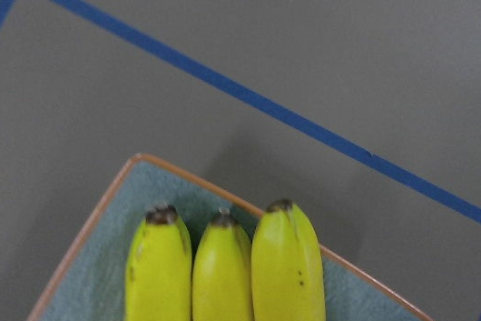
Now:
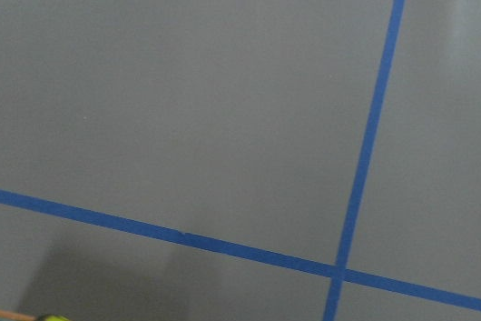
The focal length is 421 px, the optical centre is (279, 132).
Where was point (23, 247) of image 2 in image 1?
[203, 127]
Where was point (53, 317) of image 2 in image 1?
[294, 204]
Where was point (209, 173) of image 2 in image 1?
[409, 96]
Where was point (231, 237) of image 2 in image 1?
[419, 171]
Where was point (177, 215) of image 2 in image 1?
[368, 132]
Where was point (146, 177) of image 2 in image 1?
[344, 84]
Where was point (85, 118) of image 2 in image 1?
[293, 3]
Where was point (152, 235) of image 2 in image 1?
[339, 148]
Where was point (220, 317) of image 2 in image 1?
[391, 252]
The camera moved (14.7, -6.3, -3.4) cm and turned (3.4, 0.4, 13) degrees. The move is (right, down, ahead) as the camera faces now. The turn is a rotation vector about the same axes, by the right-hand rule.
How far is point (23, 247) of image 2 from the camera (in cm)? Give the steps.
Match in image 1: (203, 127)
Lens distortion: small
With the camera's turn undone = (203, 127) rotated by (-3.4, -0.4, -13) degrees = (203, 169)
Parallax in x = 203 - 23 = 180 px
Pixels from centre = 203 - 279 = -76 px
Depth = (focal length * move right - pixels from centre * move ahead) / parallax = (421 * 14.7 - (-76) * (-3.4)) / 180 = (6188.7 - 258.4) / 180 = 5930.3 / 180 = 32.9 cm
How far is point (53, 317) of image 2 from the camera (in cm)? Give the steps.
Match in image 1: (294, 204)
Lens distortion: small
With the camera's turn undone = (294, 204) rotated by (-3.4, -0.4, -13) degrees = (310, 225)
Parallax in x = 310 - 53 = 257 px
Pixels from centre = 310 - 279 = 31 px
Depth = (focal length * move right - pixels from centre * move ahead) / parallax = (421 * 14.7 - 31 * (-3.4)) / 257 = (6188.7 - (-105.4)) / 257 = 6294.1 / 257 = 24.5 cm
